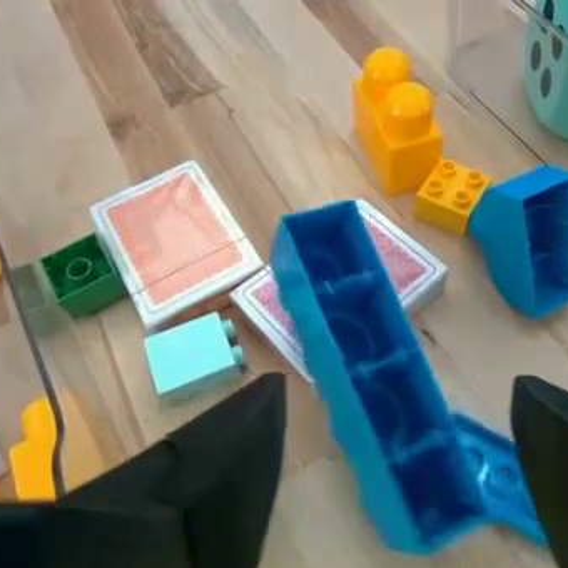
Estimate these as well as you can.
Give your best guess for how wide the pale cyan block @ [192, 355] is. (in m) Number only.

0.042

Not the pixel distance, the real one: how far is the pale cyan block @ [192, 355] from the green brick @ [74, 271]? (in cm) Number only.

8.7

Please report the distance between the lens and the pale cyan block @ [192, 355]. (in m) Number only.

0.261

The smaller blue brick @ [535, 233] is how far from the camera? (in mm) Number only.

268

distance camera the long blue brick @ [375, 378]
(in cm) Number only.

19.8

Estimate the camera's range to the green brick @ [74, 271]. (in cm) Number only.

28.7

